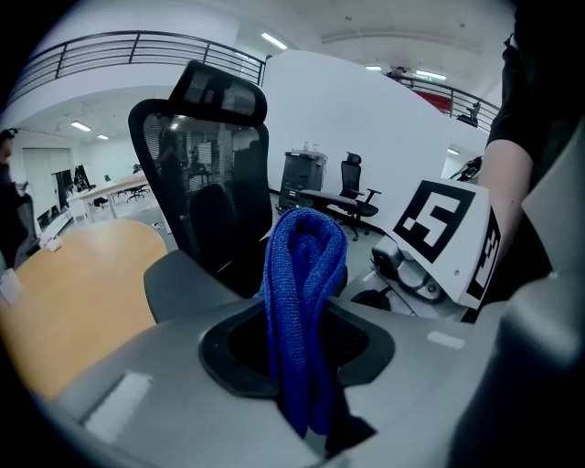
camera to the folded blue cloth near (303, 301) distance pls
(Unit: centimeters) roughly 7.5 cm
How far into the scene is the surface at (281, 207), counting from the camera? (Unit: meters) roughly 2.251 m
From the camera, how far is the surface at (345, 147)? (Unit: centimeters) roughly 205.1 cm
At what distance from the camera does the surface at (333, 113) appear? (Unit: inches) roughly 76.4 in
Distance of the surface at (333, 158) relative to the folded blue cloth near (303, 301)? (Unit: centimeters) roughly 262.6 cm
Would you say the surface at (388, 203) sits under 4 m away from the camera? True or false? true
